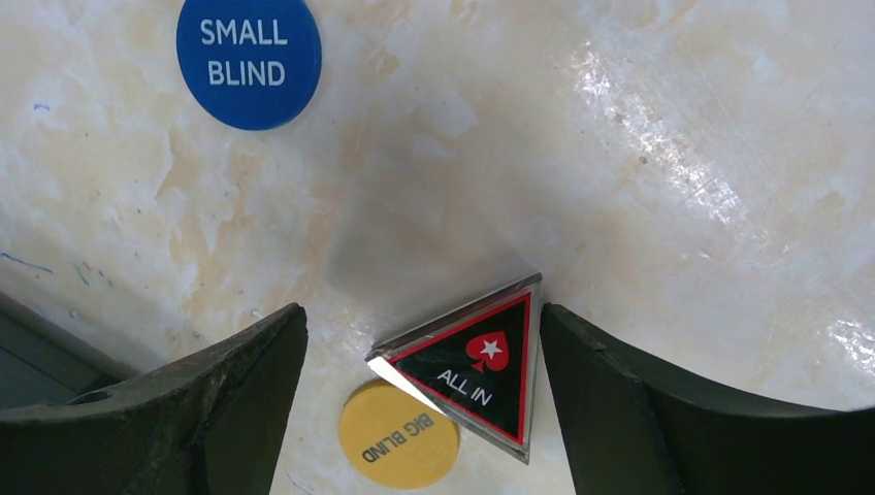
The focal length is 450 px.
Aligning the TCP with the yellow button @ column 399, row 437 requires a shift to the left.
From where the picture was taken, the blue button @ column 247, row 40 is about six inches away.
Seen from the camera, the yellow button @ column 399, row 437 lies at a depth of seven inches.
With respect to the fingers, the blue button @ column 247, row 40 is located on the left.
